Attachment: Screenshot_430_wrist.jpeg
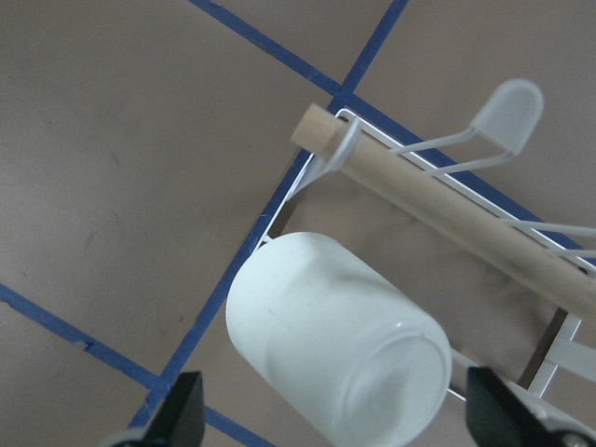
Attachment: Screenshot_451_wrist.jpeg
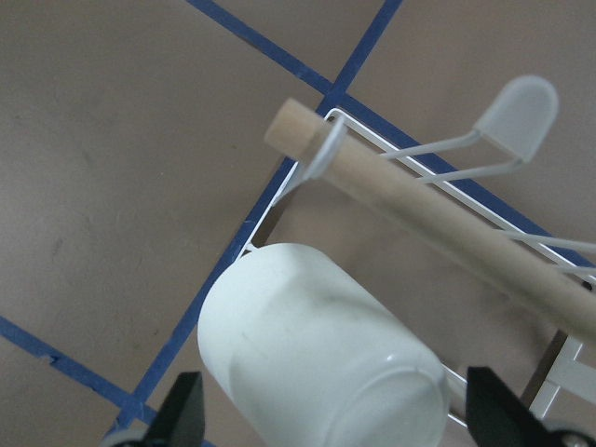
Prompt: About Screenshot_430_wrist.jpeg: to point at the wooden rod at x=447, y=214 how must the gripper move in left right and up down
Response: 3.5 centimeters to the right; 6.3 centimeters up.

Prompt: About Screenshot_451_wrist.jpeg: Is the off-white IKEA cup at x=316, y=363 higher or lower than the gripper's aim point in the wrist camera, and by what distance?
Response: 1.9 centimeters up.

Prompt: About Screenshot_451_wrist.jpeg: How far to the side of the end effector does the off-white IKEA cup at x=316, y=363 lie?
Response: 0.7 centimeters to the left.

